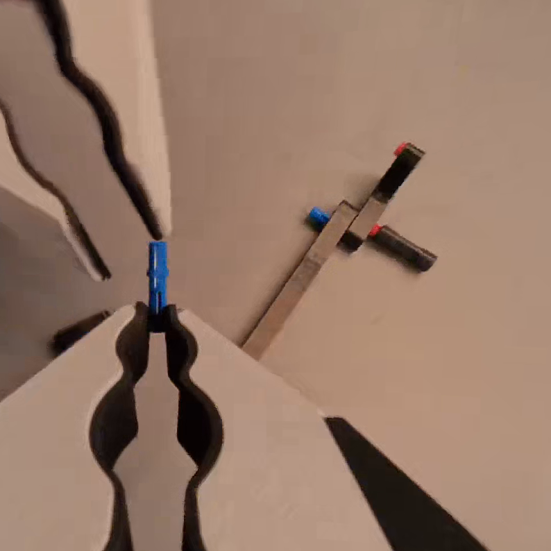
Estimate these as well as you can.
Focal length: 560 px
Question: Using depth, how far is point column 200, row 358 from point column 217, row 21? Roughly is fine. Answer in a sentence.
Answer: The distance from point column 200, row 358 to point column 217, row 21 is 21 cm.

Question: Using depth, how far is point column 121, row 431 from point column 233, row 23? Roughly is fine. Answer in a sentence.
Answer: The distance from point column 121, row 431 to point column 233, row 23 is 23 cm.

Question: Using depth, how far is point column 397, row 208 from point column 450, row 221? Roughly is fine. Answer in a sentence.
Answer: The distance from point column 397, row 208 to point column 450, row 221 is 2 cm.

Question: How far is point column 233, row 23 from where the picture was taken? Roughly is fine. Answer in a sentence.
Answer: The camera is separated from point column 233, row 23 by 27 cm.

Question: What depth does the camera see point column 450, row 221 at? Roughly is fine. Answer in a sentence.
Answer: Point column 450, row 221 lies at roughly 25 cm from the camera.

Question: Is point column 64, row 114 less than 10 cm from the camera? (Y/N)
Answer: N.

